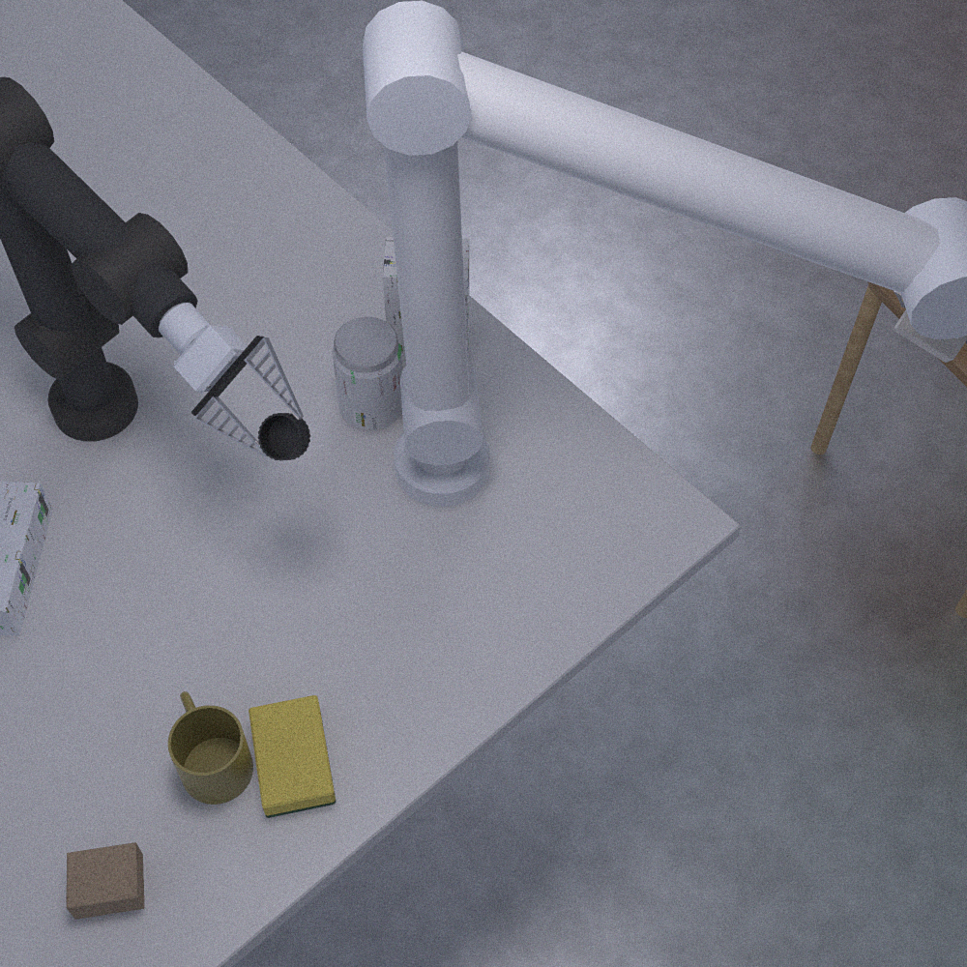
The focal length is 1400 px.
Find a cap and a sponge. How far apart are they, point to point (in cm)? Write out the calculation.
Cap: at (283, 436), depth: about 138.0 cm
Sponge: at (291, 756), depth: about 144.1 cm
Offset in the image plane: about 32.7 cm
Depth offset = 144.1 - 138.0 = 6.1 cm
Total distance = sqrt(offset in the image plane^2 + depth offset^2) = sqrt(32.7^2 + 6.1^2) = 33.3 cm
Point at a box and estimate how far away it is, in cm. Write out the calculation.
Pixel: (104, 881)
Edge pixels: (67, 886), (143, 875)
Span in pixels = sqrt((143 - 67)^2 + (886 - 875)^2) = 77 px
Physical span: about 7.2 cm
Depth = focal length * physical span / span in pixels = 1400 * 7.2 / 77 = 130.9 cm
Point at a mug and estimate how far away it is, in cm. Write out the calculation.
Pixel: (209, 750)
Edge pixels: (191, 697), (226, 801)
Span in pixels = sqrt((226 - 191)^2 + (801 - 697)^2) = 110 px
Physical span: about 11.2 cm
Depth = focal length * physical span / span in pixels = 1400 * 11.2 / 110 = 142.5 cm
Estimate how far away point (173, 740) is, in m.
1.409
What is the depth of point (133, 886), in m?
1.359
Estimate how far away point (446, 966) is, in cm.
198.9
